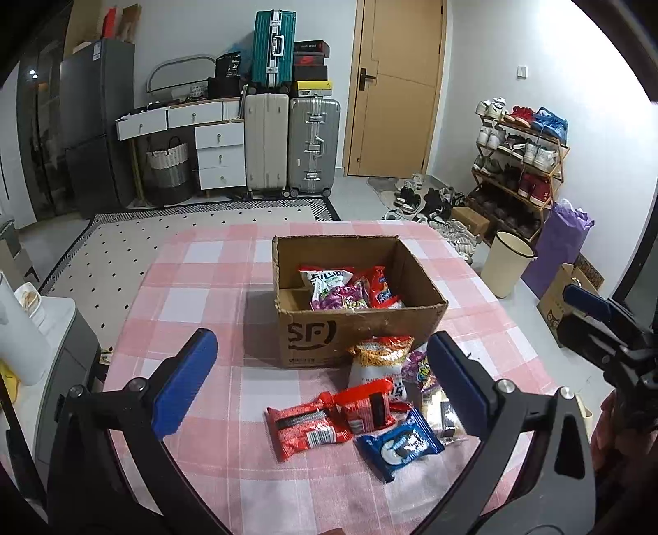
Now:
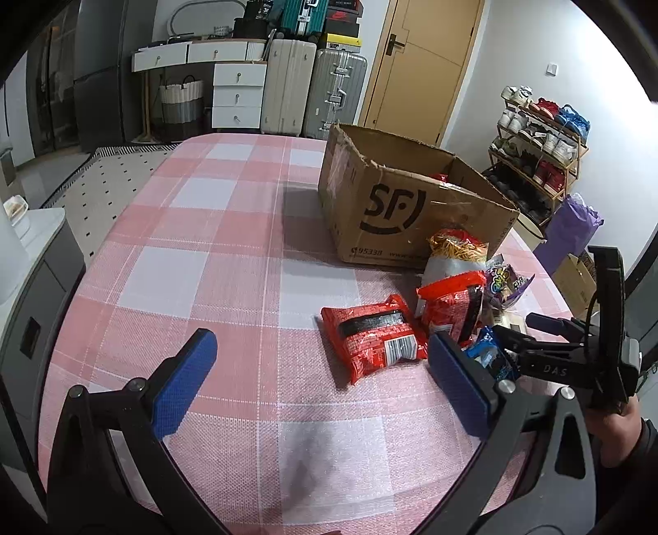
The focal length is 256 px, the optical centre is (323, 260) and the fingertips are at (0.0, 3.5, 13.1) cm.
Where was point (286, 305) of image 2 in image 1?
[244, 404]
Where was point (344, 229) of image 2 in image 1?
[281, 346]
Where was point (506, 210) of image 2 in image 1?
[428, 309]
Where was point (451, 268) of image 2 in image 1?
[367, 373]
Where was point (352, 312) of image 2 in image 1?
[283, 414]
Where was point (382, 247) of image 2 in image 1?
[313, 356]
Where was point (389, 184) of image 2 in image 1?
[300, 322]
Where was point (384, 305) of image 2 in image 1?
[309, 406]
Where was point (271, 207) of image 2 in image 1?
[235, 316]
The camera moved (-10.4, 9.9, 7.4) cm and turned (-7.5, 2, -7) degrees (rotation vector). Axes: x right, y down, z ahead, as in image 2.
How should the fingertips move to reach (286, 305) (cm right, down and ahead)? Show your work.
Match in image 1: (244, 404)
Lens distortion: too large to triangulate
Estimated depth ≈ 24.3 cm
Right of the camera = (x - centre x) · depth / focal length = (286 - 323) · 24.3 / 256 = -3.5 cm
Down from the camera = (y - centre y) · depth / focal length = (305 - 260) · 24.3 / 256 = 4.3 cm
Offset = (right, down, depth) - fingertips = (-3.5, 4.3, 24.3) - (0.0, 3.5, 13.1) = (-3.5, 0.8, 11.2) cm
Between the fingers? no
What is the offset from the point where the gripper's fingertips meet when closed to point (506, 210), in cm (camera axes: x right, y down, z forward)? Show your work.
Match in image 1: (428, 309)
Lens distortion: too large to triangulate
Estimated depth ≈ 24.7 cm
Right of the camera ≈ 22.1 cm
Down from the camera ≈ -6.0 cm
Offset = (right, down, depth) - fingertips = (22.1, -6.0, 24.7) - (0.0, 3.5, 13.1) = (22.1, -9.5, 11.6) cm
Between the fingers? no
